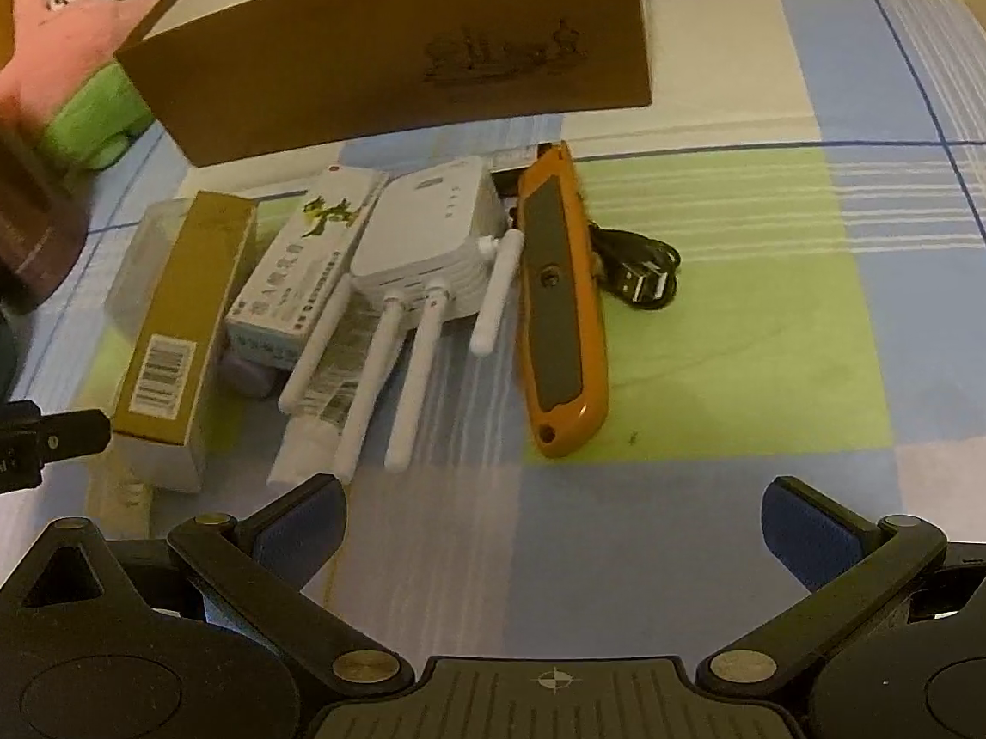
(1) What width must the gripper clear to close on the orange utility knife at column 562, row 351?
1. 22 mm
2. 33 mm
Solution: 2. 33 mm
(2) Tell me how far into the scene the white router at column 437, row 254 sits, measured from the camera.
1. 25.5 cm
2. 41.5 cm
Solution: 1. 25.5 cm
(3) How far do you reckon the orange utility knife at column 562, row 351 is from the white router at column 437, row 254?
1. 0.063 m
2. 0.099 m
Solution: 1. 0.063 m
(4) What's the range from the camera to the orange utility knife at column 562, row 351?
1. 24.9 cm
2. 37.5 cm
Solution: 1. 24.9 cm
